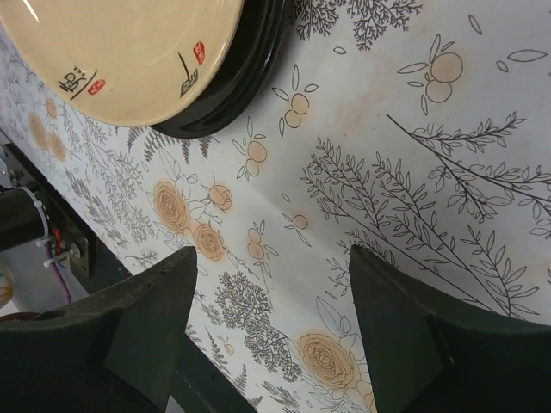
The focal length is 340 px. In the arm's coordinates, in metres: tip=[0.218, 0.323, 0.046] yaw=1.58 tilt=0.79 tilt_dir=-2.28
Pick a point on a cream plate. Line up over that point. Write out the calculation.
Cream plate: pixel (131, 62)
Where the gripper would land: (311, 229)
Error right in the picture: about -0.089 m
Error up in the picture: about 0.080 m
Picture right, in the arm's axes = (cos(yaw), sin(yaw)) = (cos(1.58), sin(1.58)) = (-0.009, 1.000)
Picture up, in the arm's axes = (-sin(yaw), cos(yaw)) = (-1.000, -0.009)
Move = error right * picture right + error up * picture up = -0.089 * (-0.009, 1.000) + 0.080 * (-1.000, -0.009) = (-0.079, -0.090) m
Target = tip + move = (0.218, 0.323) + (-0.079, -0.090) = (0.139, 0.233) m
Distance to move = sqrt((-0.079)^2 + (-0.090)^2) = 0.120 m
Lined up to begin with (within 0.02 m)? 0.120 >= 0.02, so no
